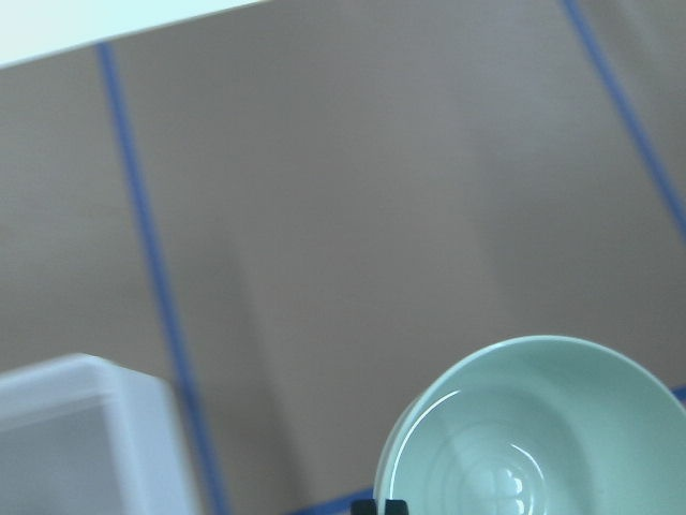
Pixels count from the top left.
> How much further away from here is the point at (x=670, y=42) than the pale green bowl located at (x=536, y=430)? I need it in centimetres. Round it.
20
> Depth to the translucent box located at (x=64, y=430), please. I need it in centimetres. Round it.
36
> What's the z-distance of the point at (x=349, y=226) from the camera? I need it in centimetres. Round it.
39
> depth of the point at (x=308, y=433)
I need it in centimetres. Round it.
35
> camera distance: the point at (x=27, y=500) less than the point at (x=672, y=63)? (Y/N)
Y
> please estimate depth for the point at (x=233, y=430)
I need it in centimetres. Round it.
36
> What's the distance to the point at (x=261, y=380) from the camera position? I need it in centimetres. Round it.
36
